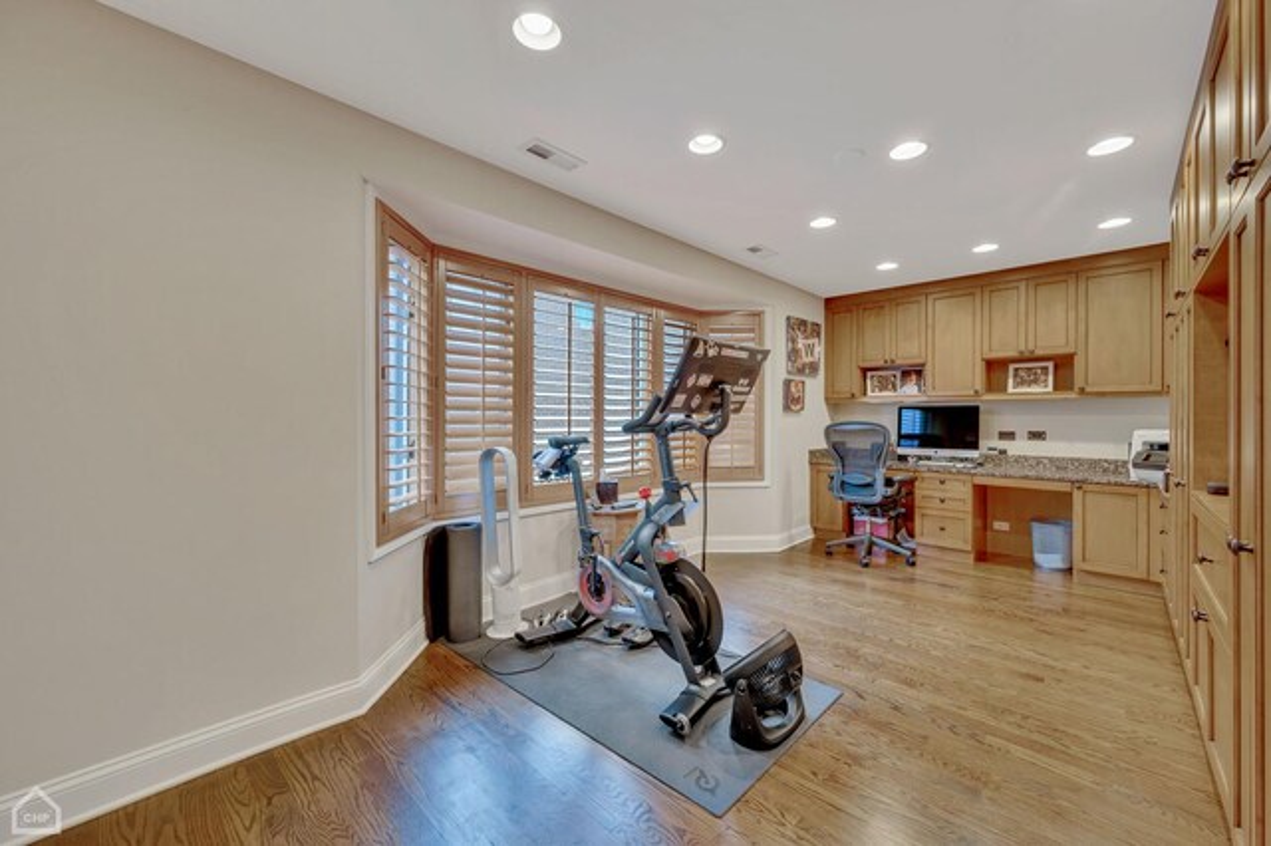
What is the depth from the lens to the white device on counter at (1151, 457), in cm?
361.5
